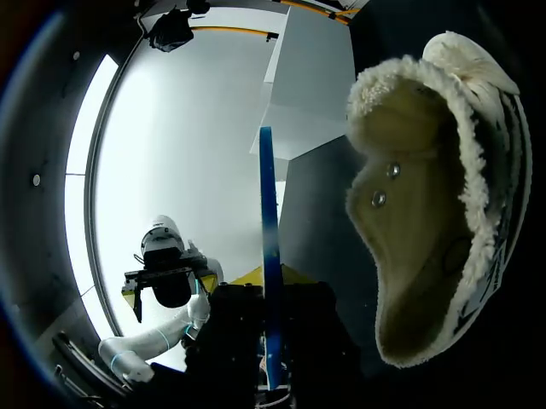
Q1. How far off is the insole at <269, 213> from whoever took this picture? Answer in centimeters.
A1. 10.3 cm

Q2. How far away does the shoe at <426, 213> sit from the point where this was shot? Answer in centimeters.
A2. 7.9 cm

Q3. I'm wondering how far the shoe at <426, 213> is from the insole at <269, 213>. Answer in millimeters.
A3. 97 mm

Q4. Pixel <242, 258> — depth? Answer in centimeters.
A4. 152.4 cm

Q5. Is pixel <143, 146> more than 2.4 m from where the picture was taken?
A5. no

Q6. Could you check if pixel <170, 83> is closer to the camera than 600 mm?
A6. no

